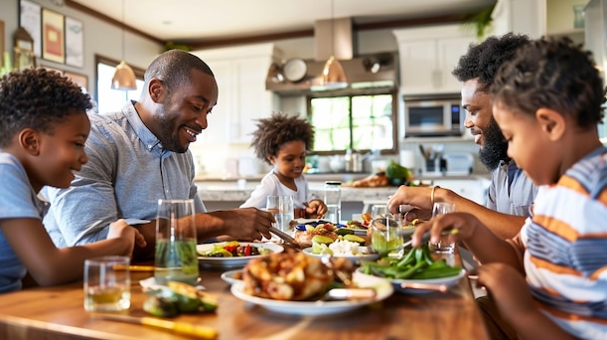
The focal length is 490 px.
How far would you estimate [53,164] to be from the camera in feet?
4.01

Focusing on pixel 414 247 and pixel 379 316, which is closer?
pixel 379 316

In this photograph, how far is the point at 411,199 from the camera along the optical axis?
5.60ft

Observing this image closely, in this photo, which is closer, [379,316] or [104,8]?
[379,316]

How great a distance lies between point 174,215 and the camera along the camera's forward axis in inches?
41.9

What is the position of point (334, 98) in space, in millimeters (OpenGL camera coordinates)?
(449, 1033, -7093)

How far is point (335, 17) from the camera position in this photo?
6.36m

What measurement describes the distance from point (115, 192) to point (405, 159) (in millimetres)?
4954

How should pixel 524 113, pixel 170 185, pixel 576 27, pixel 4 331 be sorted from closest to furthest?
pixel 4 331, pixel 524 113, pixel 170 185, pixel 576 27

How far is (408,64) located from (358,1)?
3.57ft

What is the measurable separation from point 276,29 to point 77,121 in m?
5.89

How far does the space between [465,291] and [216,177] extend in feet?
19.6

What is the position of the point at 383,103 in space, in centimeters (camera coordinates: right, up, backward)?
(114, 93, -687)

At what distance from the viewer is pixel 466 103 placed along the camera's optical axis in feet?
6.43

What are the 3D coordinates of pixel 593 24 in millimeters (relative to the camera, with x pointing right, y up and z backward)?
(2280, 1144, -3826)

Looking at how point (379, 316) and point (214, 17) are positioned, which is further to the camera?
point (214, 17)

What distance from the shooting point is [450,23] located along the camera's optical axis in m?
6.37

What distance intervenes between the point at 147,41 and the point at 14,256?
21.0 feet

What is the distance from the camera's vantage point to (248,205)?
270cm

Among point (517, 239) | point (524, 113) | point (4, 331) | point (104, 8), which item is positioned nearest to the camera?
point (4, 331)

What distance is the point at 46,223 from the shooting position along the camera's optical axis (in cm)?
169

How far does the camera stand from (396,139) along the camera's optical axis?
22.4 ft

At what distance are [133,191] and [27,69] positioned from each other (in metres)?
0.59
